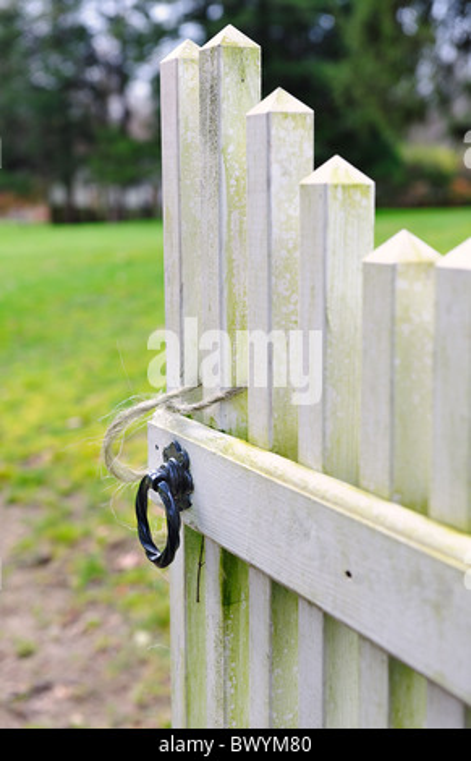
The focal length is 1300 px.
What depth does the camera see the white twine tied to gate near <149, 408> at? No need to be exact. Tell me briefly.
I'd say 121 centimeters.
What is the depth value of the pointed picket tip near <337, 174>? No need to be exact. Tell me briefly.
Depth: 99 centimeters.
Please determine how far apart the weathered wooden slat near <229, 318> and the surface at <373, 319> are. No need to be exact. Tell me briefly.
Looks like 21 centimeters.
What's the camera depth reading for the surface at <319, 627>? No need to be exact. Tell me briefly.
103 centimeters from the camera.
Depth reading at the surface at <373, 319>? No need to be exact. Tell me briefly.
It's roughly 96 centimeters from the lens.
